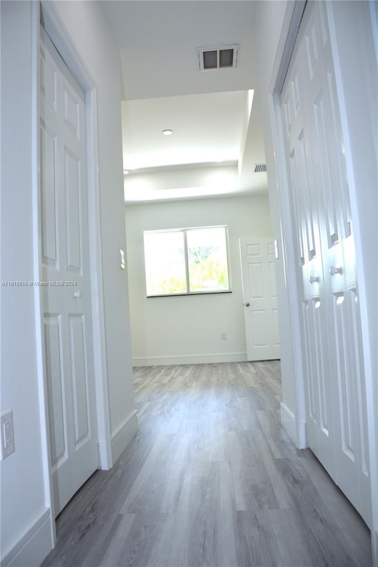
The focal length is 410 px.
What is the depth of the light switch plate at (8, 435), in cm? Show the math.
Edges: (7, 411), (7, 457)
Actual span ≈ 12.7 cm
Span in pixels = 457 − 411 = 46 px
Distance = focal length × actual span / span in pixels = 410 × 12.7 / 46 = 113.2 cm
